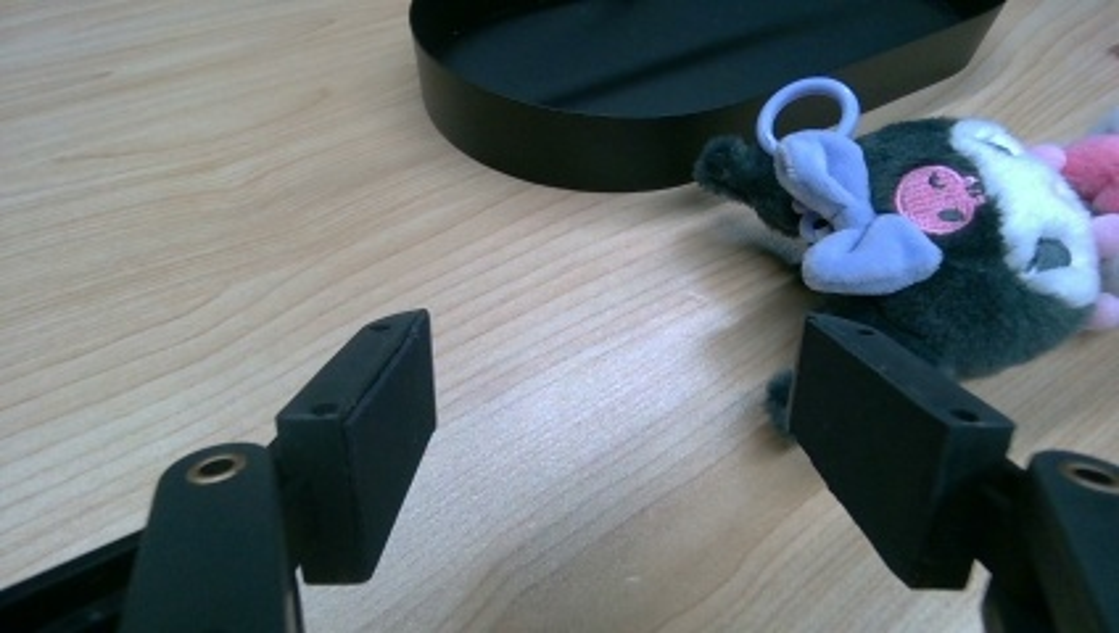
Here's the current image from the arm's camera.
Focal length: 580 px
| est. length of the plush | 3.8 in |
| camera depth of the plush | 5.2 in |
